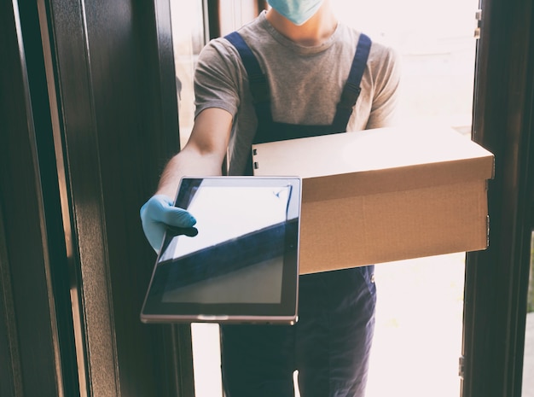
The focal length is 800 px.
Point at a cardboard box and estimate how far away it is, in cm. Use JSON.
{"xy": [384, 194], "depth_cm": 135.8}
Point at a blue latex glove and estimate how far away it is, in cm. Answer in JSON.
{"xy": [162, 218], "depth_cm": 119.5}
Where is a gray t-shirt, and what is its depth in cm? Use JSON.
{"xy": [293, 84], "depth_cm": 161.3}
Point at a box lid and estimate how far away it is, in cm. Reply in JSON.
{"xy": [375, 161], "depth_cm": 136.1}
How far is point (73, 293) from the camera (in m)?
1.252
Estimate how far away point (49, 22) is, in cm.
118.6
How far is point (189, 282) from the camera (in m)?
1.107
